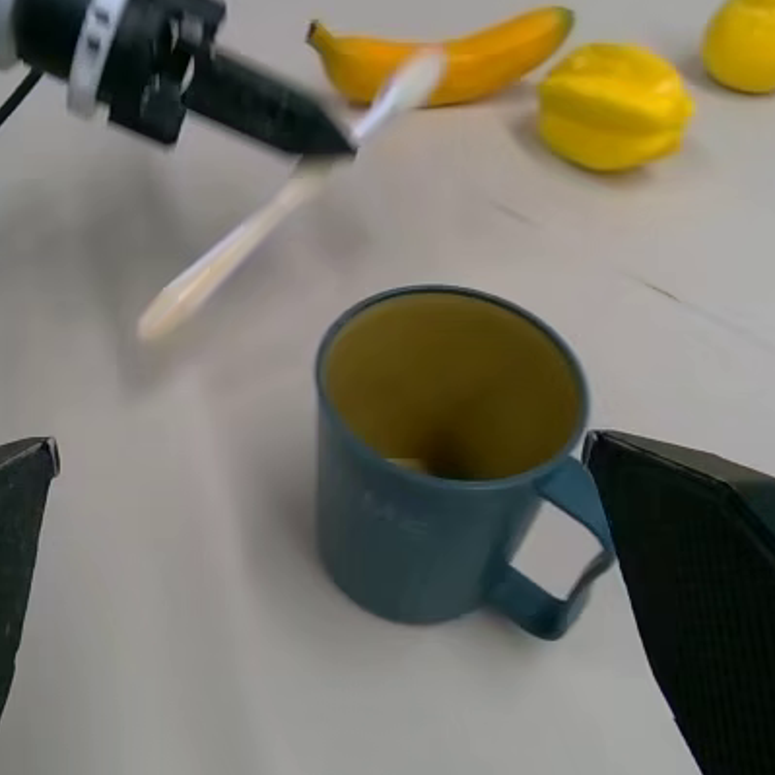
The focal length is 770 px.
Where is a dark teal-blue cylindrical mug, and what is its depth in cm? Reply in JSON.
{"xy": [443, 531], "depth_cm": 20.8}
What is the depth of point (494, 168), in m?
0.434
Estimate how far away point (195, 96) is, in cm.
28.4
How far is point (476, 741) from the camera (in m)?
0.232
